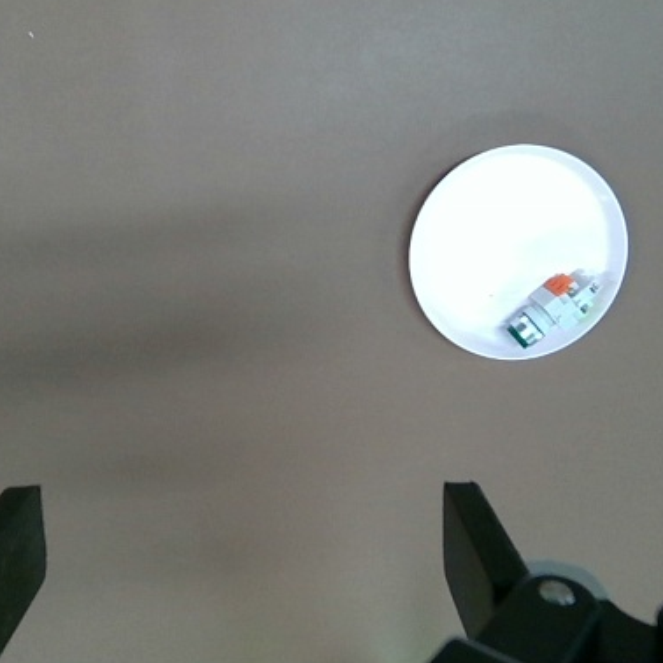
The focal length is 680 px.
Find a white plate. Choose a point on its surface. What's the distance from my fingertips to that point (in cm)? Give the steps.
Where the fingertips would meet: pixel (243, 497), depth ~ 16.4 cm
White plate: pixel (523, 213), depth ~ 57.6 cm
Ahead = object depth - fingertip depth = 57.6 - 16.4 = 41.2 cm
Right of the fingertips ~ 21.1 cm
Down from the fingertips ~ -9.1 cm
Total distance = sqrt(ahead**2 + right**2 + down**2) = sqrt(41.2**2 + 21.1**2 + (-9.1)**2) = 47.2 cm
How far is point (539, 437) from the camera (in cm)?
61.8
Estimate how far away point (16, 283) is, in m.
0.59
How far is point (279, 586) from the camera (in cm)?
64.6
